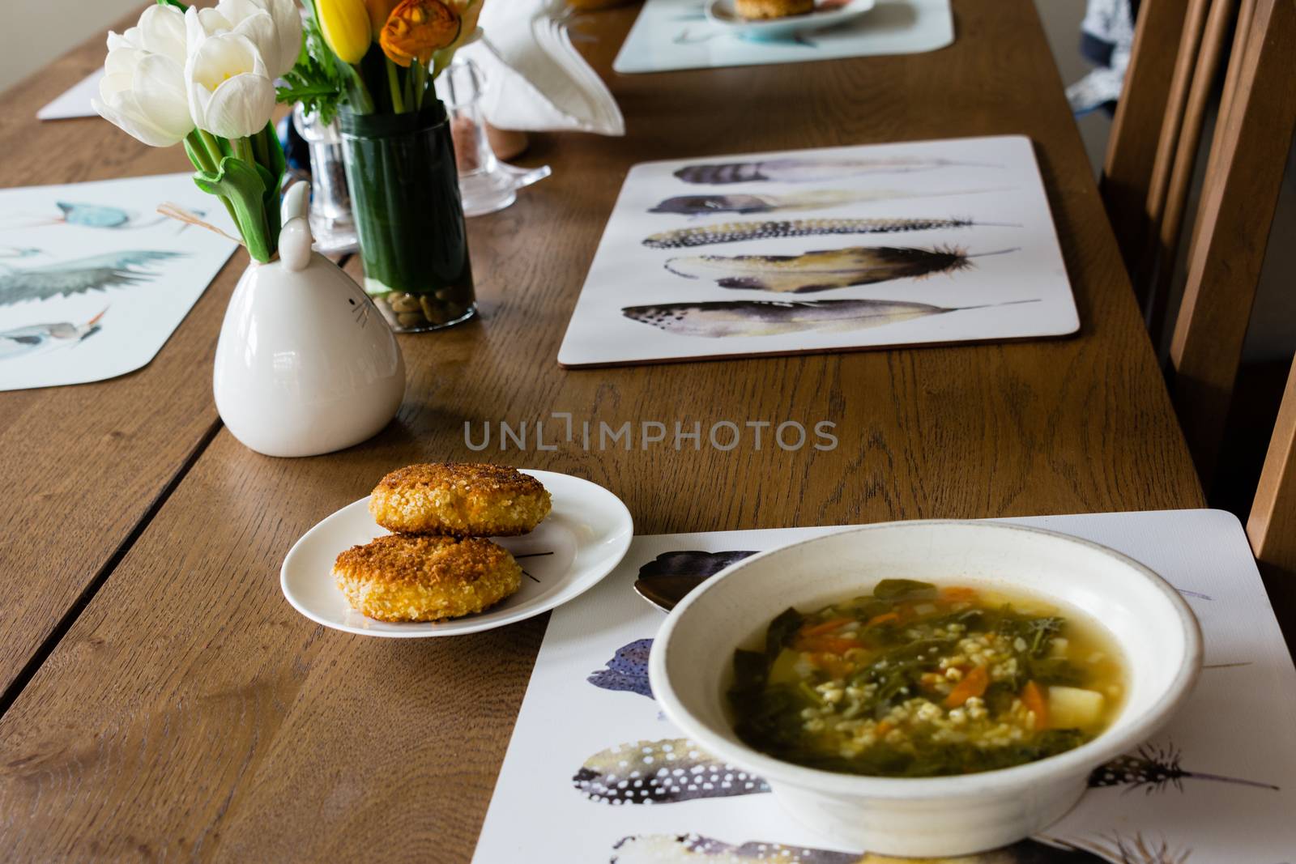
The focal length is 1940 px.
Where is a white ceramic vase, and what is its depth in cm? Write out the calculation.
Location: (304, 351)
Opposite edges: (288, 190), (314, 455)
Apparent span = sqrt((314 - 288)**2 + (455 - 190)**2) = 266 px
Physical span ~ 15.6 cm
Distance = focal length * physical span / apparent span = 1940 * 15.6 / 266 = 113.8 cm
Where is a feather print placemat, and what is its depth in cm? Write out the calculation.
Location: (823, 253)
Opposite edges: (586, 276), (1053, 233)
Apparent span = sqrt((1053 - 586)**2 + (276 - 233)**2) = 469 px
Physical span ~ 32.5 cm
Distance = focal length * physical span / apparent span = 1940 * 32.5 / 469 = 134.4 cm
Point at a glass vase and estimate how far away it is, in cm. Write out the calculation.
Location: (408, 216)
Opposite edges: (390, 116), (432, 328)
Apparent span = sqrt((432 - 390)**2 + (328 - 116)**2) = 216 px
Physical span ~ 14.0 cm
Distance = focal length * physical span / apparent span = 1940 * 14.0 / 216 = 125.7 cm
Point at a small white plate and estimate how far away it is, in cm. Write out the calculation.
Location: (541, 557)
Opposite edges: (284, 591), (632, 534)
Apparent span = sqrt((632 - 284)**2 + (591 - 534)**2) = 353 px
Physical span ~ 18.4 cm
Distance = focal length * physical span / apparent span = 1940 * 18.4 / 353 = 101.1 cm
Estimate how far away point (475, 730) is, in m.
0.916
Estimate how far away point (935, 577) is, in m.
0.907
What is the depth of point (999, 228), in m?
1.360
